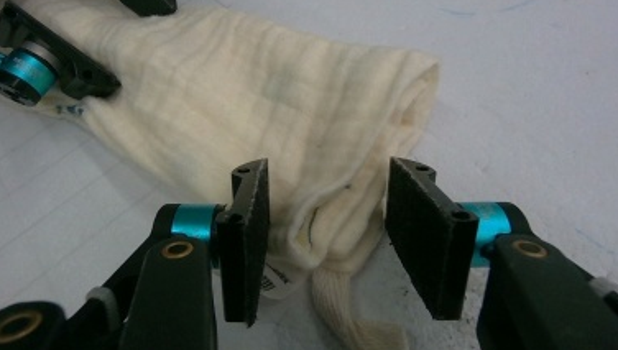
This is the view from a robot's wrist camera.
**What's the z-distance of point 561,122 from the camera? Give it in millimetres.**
123 millimetres or so.

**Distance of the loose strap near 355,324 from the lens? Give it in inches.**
It's about 3.9 inches away.

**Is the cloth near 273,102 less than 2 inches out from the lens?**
No

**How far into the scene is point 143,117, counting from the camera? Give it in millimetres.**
107 millimetres from the camera.

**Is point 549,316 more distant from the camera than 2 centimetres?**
Yes

